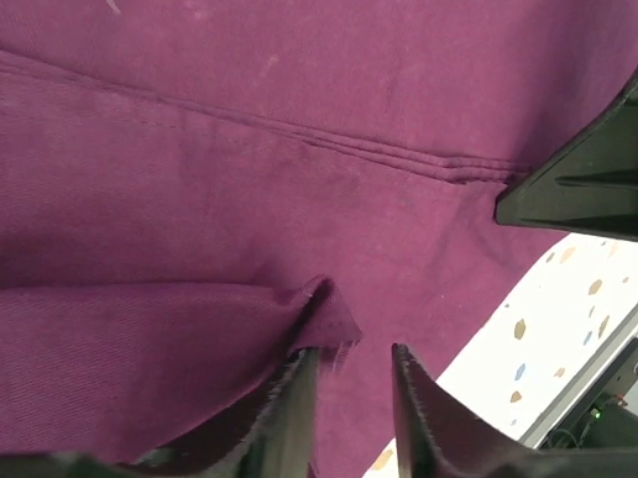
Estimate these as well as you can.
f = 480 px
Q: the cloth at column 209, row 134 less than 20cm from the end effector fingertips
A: Yep
